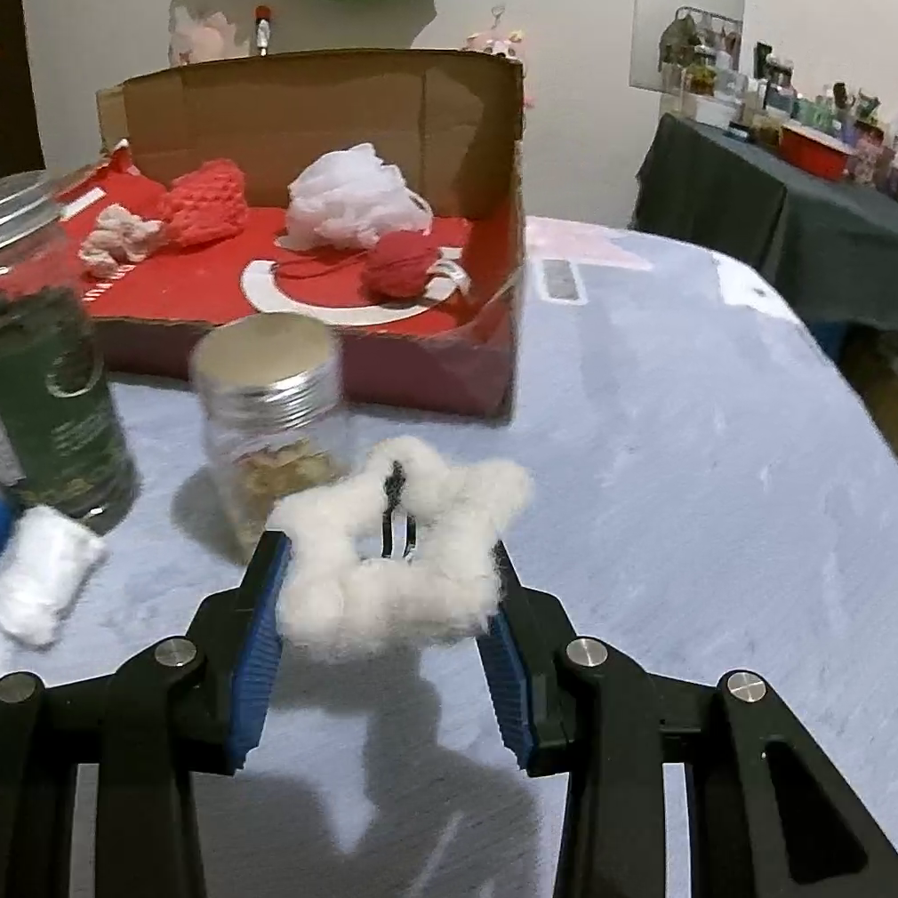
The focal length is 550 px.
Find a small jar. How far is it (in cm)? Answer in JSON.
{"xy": [274, 427], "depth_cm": 13.6}
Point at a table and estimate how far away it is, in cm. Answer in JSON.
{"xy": [692, 462], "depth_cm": 20.7}
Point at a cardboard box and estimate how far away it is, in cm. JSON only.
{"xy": [496, 133], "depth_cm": 37.5}
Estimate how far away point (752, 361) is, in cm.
26.7
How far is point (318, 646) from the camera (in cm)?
9.8
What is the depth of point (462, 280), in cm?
28.7
